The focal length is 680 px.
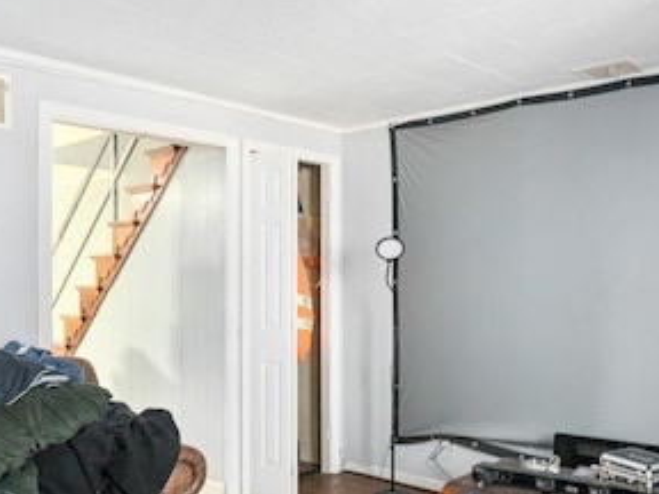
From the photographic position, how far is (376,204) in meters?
4.73

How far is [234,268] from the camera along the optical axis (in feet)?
14.4

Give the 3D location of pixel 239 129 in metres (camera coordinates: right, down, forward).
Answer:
(-0.51, -0.72, 4.46)

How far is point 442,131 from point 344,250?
1.14 metres

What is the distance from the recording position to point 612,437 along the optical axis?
131 inches

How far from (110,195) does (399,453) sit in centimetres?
303

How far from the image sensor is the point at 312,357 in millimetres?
5140

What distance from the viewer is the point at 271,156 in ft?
14.3

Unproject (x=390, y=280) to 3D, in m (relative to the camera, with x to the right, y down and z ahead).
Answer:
(0.42, 0.22, 4.53)

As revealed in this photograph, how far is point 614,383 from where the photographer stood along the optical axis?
335cm

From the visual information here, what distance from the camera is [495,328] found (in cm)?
395

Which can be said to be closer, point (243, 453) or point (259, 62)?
point (259, 62)

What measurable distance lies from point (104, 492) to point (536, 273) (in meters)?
2.36

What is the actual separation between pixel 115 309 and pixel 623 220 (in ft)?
11.7

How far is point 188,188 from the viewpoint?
15.3ft

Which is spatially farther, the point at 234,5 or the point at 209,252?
the point at 209,252

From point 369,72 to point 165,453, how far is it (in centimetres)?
205

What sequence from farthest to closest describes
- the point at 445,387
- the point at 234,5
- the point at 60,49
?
the point at 445,387 → the point at 60,49 → the point at 234,5

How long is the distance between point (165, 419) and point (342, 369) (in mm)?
2218

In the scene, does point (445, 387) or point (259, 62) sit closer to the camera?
point (259, 62)

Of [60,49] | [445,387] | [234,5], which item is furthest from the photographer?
[445,387]

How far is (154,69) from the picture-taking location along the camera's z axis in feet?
12.3

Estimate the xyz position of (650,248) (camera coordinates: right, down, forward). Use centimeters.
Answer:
(164, 0, 325)
